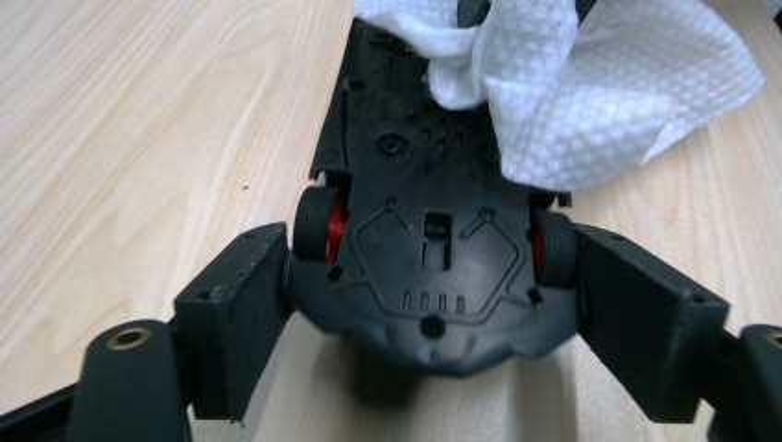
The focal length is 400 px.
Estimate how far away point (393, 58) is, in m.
0.11
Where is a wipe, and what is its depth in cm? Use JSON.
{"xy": [522, 59], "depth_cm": 9.4}
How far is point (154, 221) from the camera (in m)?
0.14
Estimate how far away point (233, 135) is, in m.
0.16
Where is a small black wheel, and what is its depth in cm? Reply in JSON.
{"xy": [556, 247], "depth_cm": 8.1}
